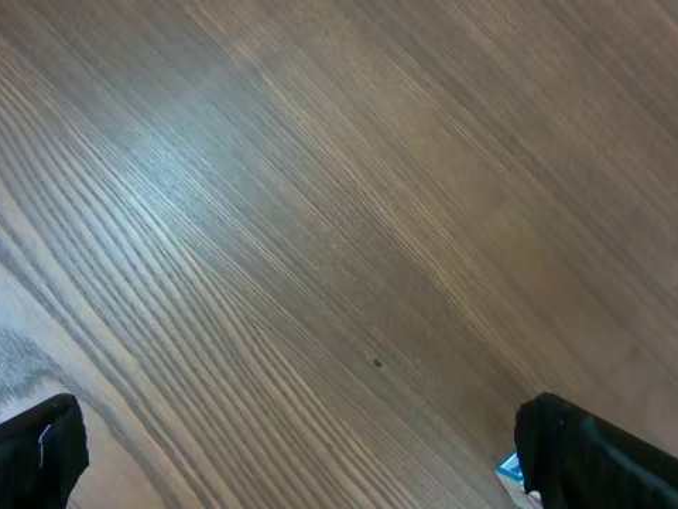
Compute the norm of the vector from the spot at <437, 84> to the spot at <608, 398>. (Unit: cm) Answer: 28.8
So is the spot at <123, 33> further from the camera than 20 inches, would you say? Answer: nope
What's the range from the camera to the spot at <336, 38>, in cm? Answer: 36.8
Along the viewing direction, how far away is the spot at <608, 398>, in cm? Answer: 37.7
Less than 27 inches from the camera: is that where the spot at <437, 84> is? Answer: yep
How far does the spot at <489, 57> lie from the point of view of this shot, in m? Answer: 0.405
